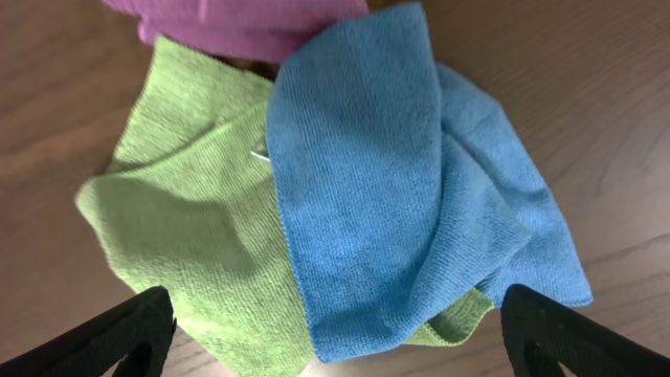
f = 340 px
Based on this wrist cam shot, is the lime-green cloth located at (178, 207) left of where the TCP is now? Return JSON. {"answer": true}
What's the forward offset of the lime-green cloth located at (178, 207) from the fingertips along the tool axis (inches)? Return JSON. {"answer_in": 4.5}
